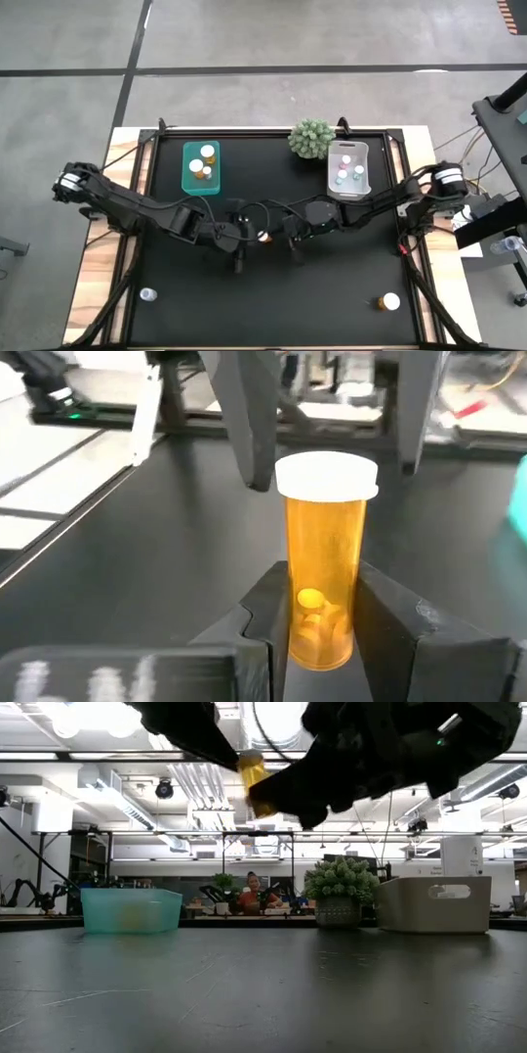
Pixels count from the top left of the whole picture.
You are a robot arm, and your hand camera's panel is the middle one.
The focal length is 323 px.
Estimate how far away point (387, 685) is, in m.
0.076
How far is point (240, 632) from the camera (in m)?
0.062
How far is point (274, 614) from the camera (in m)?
0.069
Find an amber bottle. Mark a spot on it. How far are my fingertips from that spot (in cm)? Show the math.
Where the fingertips would meet: at (326, 577), depth: about 10.9 cm
Amber bottle: at (322, 560), depth: about 7.9 cm
Ahead = object depth - fingertip depth = 7.9 - 10.9 = -3.0 cm
Right of the fingertips: about -0.4 cm
Down from the fingertips: about -0.9 cm
Straight-line distance = sqrt(ahead^2 + right^2 + down^2) = sqrt((-3.0)^2 + (-0.4)^2 + (-0.9)^2) = 3.2 cm
